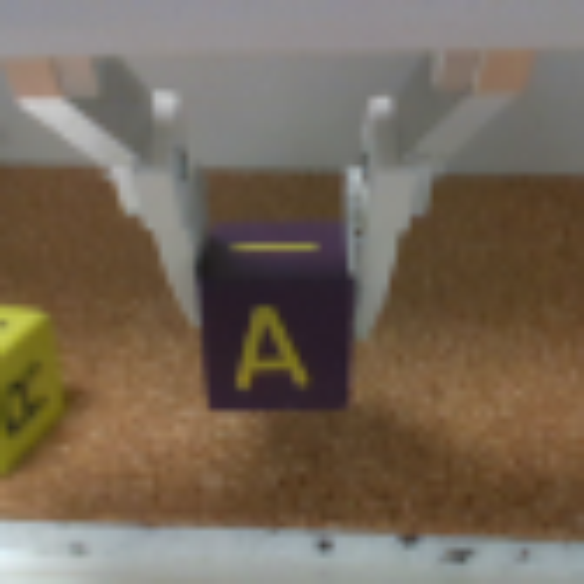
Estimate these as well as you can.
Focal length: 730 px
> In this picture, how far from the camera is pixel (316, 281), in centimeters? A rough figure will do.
Pixel (316, 281) sits about 18 cm away.
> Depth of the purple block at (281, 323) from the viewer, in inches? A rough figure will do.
I'd estimate 7 in.
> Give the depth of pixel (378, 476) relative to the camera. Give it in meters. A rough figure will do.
Roughly 0.20 m.
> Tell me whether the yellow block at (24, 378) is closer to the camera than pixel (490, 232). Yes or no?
Yes
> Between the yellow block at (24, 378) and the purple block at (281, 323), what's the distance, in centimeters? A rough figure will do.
The distance is about 8 cm.
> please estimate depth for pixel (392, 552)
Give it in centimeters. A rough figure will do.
Looks like 19 cm.
